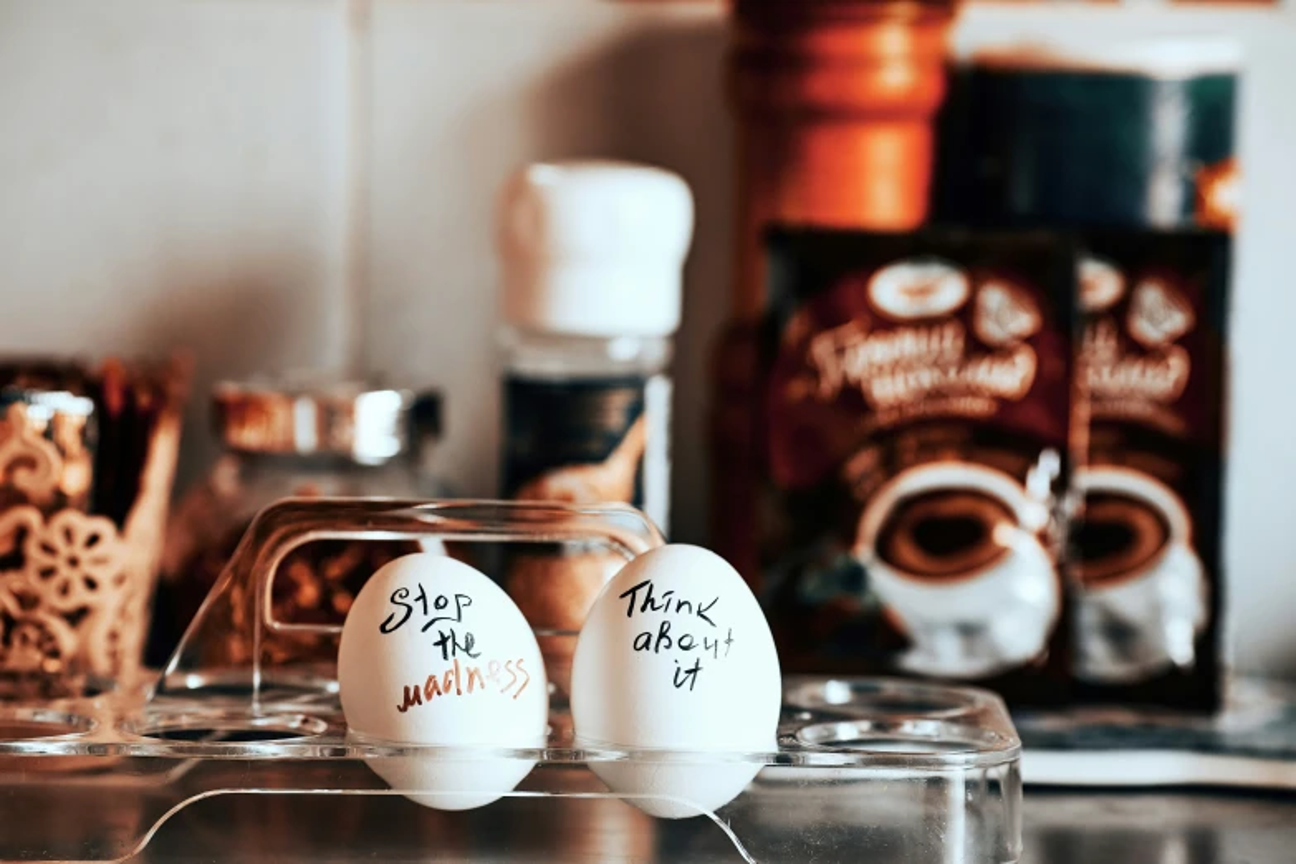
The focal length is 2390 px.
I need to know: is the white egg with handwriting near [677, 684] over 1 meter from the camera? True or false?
false
